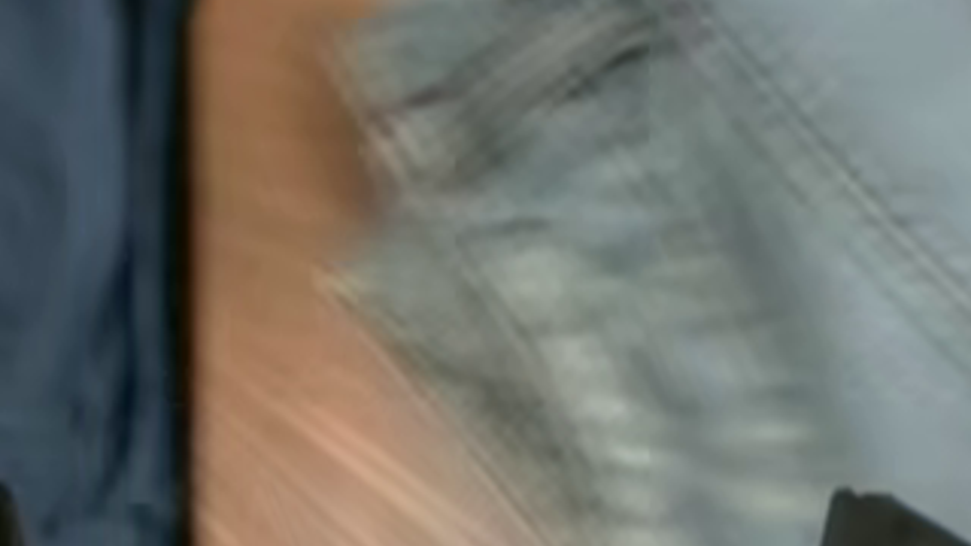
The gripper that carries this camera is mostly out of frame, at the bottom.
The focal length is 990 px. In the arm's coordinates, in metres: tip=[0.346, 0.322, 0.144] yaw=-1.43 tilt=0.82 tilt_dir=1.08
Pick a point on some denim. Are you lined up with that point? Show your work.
Denim: at (890, 86)
Going straight down, the gripper lands at: (918, 347)
Error right in the picture ≈ -0.005 m
Error up in the picture ≈ 0.056 m
Picture right, in the arm's axes = (cos(yaw), sin(yaw)) = (cos(-1.43), sin(-1.43)) = (0.140, -0.990)
Picture up, in the arm's axes = (-sin(yaw), cos(yaw)) = (0.990, 0.140)
Move = error right * picture right + error up * picture up = -0.005 * (0.140, -0.990) + 0.056 * (0.990, 0.140) = (0.055, 0.013) m
Goal = tip + move = (0.346, 0.322) + (0.055, 0.013) = (0.401, 0.335) m
Length of the move = sqrt(0.055^2 + 0.013^2) = 0.057 m
Lined up (within 0.02 m)? 0.057 >= 0.02, so no
